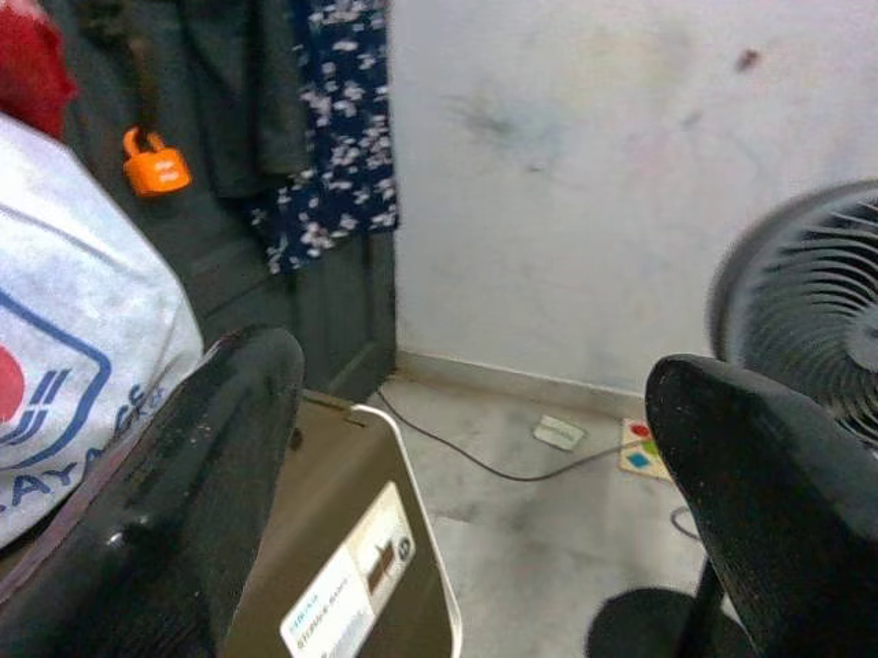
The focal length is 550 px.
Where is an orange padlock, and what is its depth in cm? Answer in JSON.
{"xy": [157, 172], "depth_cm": 66.8}
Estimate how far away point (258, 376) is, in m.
0.079
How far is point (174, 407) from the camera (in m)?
0.068
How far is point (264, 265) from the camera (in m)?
0.946
